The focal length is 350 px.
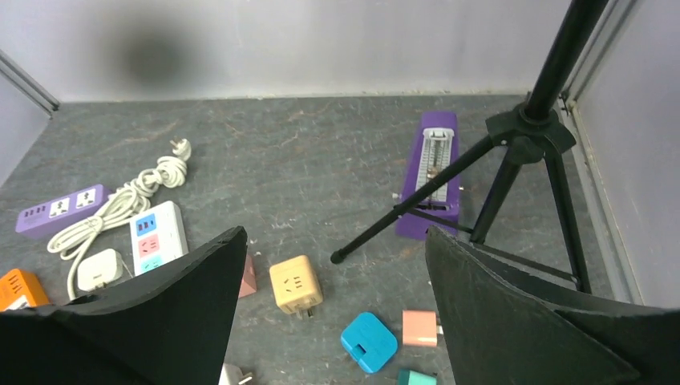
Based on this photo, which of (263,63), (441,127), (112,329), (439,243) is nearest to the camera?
(112,329)

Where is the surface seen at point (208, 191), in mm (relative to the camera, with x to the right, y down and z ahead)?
(-237, -5, 632)

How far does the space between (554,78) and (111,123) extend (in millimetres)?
854

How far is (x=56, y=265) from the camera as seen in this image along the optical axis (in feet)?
1.95

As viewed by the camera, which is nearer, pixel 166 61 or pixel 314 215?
pixel 314 215

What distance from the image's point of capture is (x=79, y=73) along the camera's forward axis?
2.554 ft

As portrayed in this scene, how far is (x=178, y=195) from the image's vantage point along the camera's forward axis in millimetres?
636

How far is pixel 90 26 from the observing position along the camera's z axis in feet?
2.21

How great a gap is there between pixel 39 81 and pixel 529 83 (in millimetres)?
1091

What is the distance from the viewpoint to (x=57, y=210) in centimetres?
62.0

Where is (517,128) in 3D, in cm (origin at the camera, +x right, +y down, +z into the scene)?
(14.7, -5.3, 28.3)

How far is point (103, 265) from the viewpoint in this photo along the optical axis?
1.841ft

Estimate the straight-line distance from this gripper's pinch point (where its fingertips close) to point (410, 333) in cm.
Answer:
33.8

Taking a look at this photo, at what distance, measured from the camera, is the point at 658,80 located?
0.45m

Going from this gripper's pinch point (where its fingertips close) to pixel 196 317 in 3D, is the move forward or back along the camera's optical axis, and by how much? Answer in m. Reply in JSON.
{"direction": "back", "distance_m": 0.051}

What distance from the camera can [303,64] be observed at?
2.260 feet

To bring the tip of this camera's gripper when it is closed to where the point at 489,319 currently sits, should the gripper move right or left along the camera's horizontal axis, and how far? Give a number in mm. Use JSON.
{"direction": "right", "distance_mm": 39}

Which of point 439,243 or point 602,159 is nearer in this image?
point 439,243

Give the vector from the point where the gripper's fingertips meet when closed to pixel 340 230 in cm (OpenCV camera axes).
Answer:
(0.4, 4.1, 40.4)

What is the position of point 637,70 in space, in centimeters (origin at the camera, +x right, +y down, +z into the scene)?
(42.7, -17.6, 49.1)

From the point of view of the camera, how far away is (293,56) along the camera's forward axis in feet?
2.22

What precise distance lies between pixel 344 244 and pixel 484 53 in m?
0.42

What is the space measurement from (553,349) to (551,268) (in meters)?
0.37

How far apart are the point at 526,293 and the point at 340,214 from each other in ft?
1.62

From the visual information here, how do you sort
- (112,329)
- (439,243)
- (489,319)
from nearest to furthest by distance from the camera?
(112,329), (489,319), (439,243)

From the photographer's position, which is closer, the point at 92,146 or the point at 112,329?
the point at 112,329

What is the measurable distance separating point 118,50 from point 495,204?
77.7 cm
